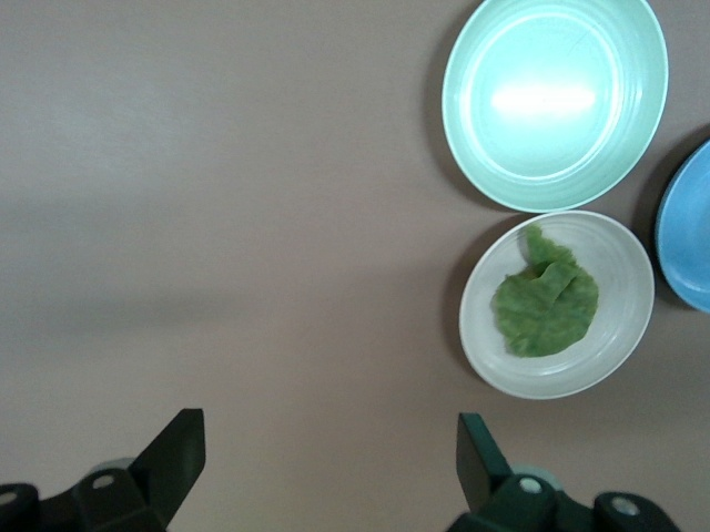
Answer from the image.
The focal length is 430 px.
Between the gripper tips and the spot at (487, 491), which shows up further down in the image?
the spot at (487, 491)
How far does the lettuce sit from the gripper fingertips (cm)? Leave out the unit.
33.4
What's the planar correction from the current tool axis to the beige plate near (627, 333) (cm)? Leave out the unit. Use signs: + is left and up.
-29.1, -2.8
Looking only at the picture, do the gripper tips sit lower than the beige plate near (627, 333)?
yes
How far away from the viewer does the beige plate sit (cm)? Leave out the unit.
44.7
